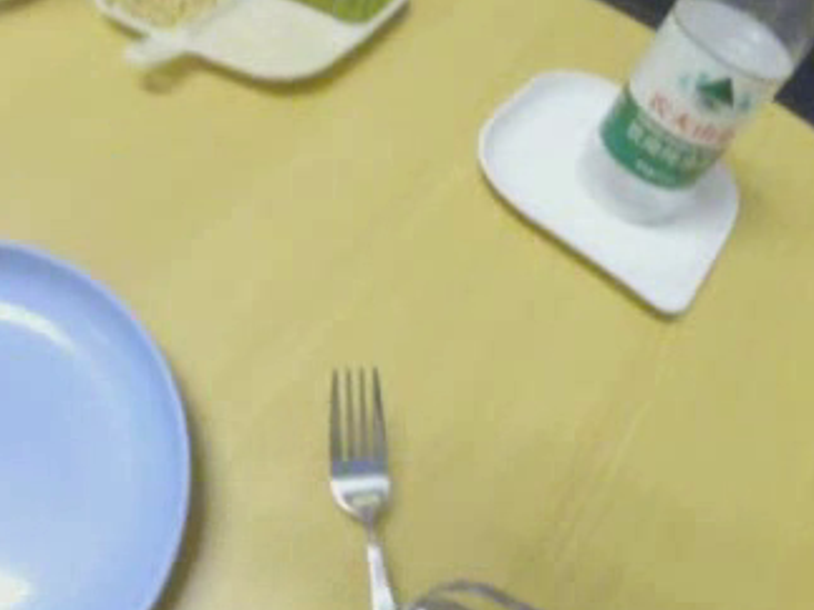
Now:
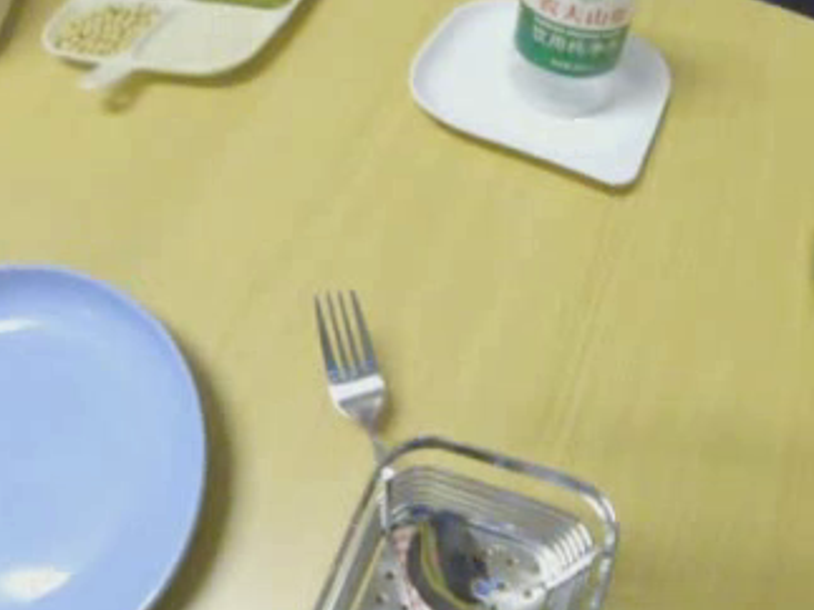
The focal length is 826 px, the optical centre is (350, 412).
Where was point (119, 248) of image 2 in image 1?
[124, 251]
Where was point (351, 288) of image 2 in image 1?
[373, 365]
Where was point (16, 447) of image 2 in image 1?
out of view
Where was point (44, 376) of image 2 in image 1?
[7, 381]
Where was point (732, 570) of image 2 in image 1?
out of view
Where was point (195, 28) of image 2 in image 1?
[261, 24]
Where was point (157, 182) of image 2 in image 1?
[183, 186]
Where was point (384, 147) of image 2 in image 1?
[435, 208]
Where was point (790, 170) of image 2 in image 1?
out of view
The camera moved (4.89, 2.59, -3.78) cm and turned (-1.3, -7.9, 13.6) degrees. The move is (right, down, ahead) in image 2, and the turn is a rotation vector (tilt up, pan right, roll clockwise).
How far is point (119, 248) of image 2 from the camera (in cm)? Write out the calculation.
Match in image 1: (124, 251)
Lens distortion: too large to triangulate
Depth: about 41.4 cm
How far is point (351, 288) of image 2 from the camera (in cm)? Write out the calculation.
Match in image 1: (373, 365)
Lens distortion: too large to triangulate
Depth: about 39.3 cm
